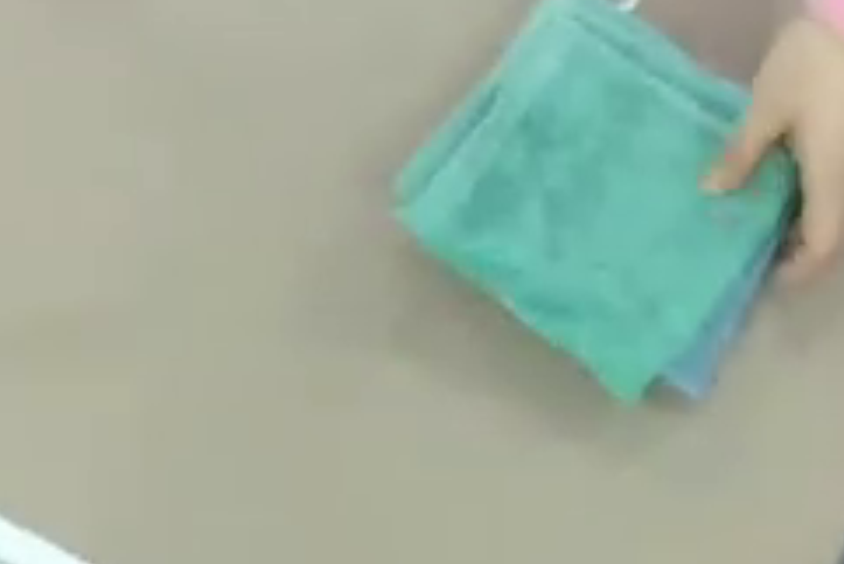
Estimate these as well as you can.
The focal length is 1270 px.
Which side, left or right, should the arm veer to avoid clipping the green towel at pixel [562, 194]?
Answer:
Left
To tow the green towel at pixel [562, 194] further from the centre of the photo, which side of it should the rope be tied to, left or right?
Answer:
Right
